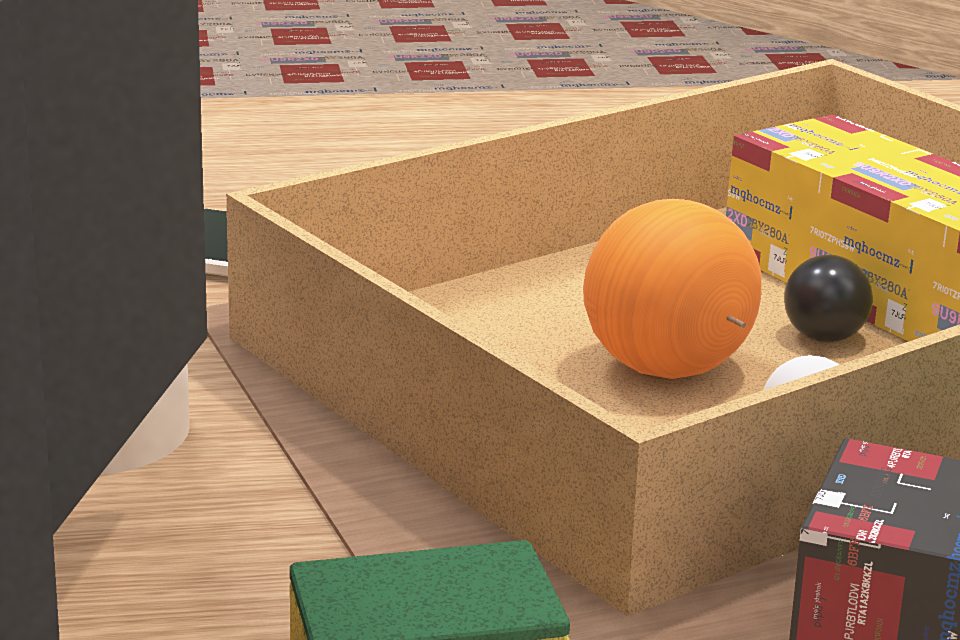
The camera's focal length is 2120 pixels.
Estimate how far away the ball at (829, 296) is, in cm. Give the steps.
Real size ~ 4.2 cm
Endpoints: (797, 329), (859, 267)
Size in the image = sqrt((859 - 797)**2 + (329 - 267)**2) = 88 px
Distance from the camera = focal length * real size / size in the image = 2120 * 4.2 / 88 = 101.2 cm
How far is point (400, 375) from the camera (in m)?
0.91
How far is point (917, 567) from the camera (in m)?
0.74
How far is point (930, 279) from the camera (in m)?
1.01
